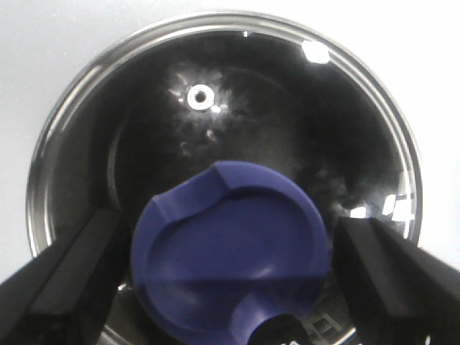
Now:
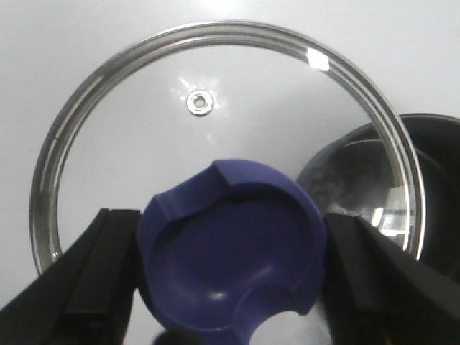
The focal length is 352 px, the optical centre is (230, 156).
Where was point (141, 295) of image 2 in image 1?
on the gripper
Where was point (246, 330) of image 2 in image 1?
on the gripper
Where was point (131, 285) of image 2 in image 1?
on the gripper
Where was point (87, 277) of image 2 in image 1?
on the gripper
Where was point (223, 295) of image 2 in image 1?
moved
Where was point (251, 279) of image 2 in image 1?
moved
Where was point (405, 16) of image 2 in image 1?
out of view
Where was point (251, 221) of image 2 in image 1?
moved
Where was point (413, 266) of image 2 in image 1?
on the gripper
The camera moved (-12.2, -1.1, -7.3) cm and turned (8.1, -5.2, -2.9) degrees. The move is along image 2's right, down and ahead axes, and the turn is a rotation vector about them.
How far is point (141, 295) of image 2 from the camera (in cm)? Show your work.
Match in image 1: it moves with the camera, so can't triangulate
Depth ≈ 9.8 cm
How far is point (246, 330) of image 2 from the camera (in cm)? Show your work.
Match in image 1: it moves with the camera, so can't triangulate
Depth ≈ 9.6 cm
